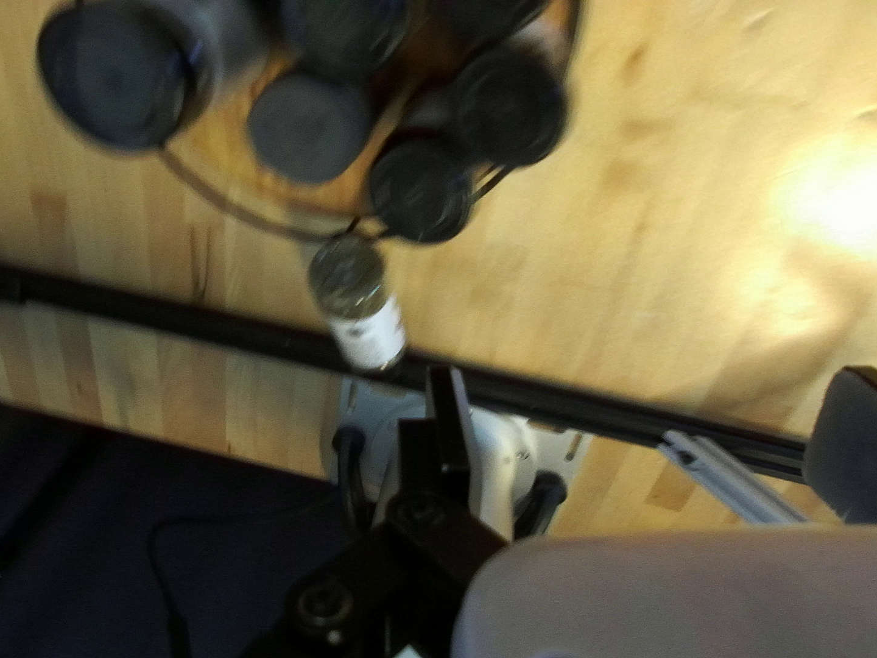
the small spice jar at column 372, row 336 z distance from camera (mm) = 379
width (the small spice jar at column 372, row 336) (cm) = 3.9
